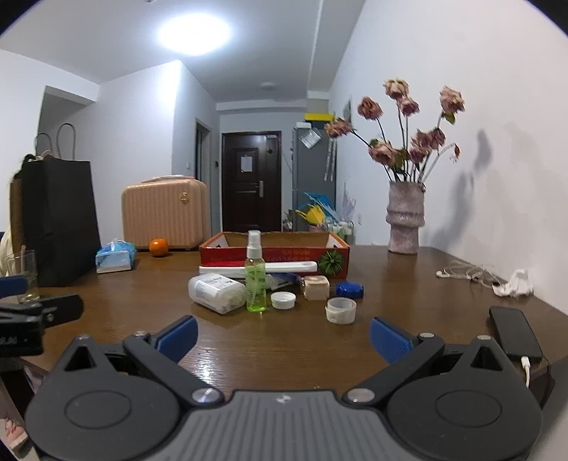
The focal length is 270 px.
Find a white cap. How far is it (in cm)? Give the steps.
Pixel: (283, 300)
Edge pixels: (271, 300), (295, 300)
Span in the image = 295 − 271 = 24 px
True span ≈ 4.1 cm
Depth = focal length × true span ÷ span in the image = 270 × 4.1 ÷ 24 = 46.1 cm
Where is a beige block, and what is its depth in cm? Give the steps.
Pixel: (315, 287)
Edge pixels: (300, 288), (329, 288)
Span in the image = 329 − 300 = 29 px
True span ≈ 5.2 cm
Depth = focal length × true span ÷ span in the image = 270 × 5.2 ÷ 29 = 48.4 cm
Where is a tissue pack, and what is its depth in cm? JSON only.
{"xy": [115, 257], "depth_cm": 59.8}
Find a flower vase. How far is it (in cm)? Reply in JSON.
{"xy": [404, 220], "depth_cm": 78.0}
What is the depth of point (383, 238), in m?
1.627
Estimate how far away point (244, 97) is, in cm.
413.7
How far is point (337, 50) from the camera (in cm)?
219.6
